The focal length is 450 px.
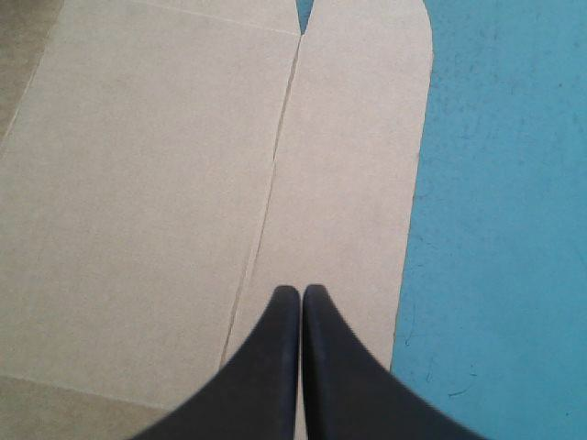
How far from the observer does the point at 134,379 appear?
272 millimetres

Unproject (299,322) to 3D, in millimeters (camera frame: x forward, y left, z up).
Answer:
(100, -1, -27)

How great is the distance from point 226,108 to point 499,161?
19.9 cm

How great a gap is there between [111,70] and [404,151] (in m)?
0.225

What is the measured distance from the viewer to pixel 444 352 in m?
0.282

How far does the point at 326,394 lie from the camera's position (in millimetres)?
72

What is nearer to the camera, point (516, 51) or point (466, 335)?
point (466, 335)

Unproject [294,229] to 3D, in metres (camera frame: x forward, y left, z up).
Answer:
(0.304, -0.001, -0.021)

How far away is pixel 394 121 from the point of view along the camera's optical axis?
13.01 inches

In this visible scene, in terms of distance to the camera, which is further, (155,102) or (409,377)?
(155,102)

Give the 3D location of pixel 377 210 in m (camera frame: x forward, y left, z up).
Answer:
(0.309, -0.058, -0.008)

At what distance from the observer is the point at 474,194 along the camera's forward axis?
1.029 feet

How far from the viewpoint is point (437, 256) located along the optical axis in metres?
0.300

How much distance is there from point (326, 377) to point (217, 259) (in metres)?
0.226

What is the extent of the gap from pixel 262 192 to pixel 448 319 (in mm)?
146

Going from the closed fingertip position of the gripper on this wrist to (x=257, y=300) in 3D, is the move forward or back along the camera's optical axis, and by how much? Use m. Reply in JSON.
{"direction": "forward", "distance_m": 0.166}

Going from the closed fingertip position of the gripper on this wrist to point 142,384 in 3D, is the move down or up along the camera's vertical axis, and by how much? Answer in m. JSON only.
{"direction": "down", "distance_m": 0.078}

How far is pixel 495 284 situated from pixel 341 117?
0.504 ft

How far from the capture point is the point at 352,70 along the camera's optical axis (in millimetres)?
344

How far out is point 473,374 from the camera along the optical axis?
27.8 centimetres

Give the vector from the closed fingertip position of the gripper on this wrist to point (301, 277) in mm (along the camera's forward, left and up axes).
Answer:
(171, -4, -19)

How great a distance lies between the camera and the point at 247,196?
1.018 ft

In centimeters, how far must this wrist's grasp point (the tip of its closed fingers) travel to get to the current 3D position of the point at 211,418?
6.0

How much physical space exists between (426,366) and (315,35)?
0.251m

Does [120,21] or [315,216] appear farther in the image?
[120,21]
